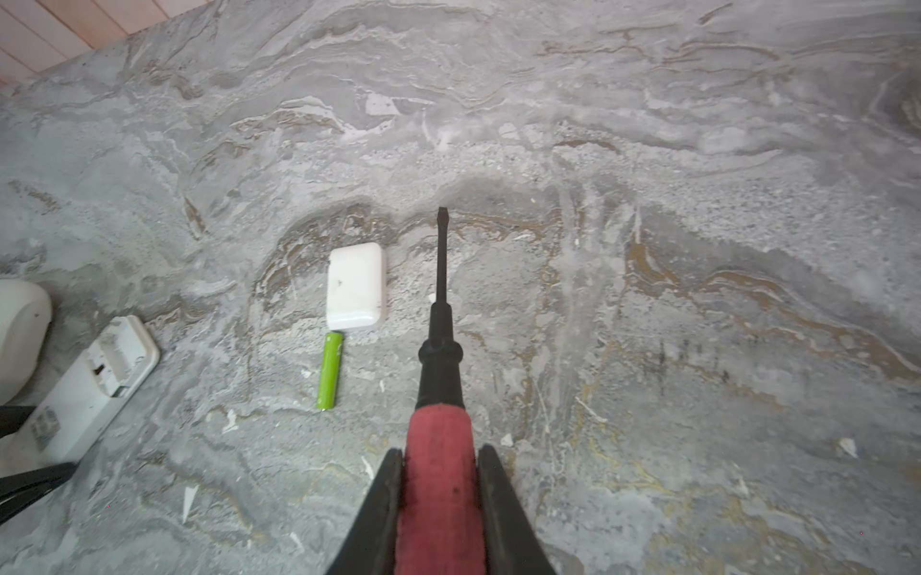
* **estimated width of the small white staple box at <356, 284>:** 38mm
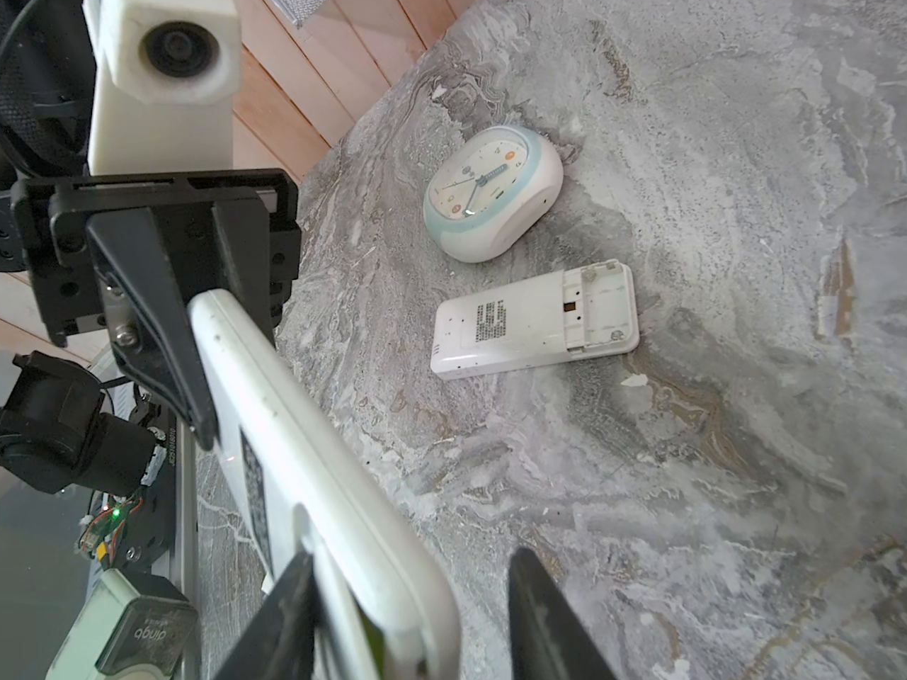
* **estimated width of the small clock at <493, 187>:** 102mm
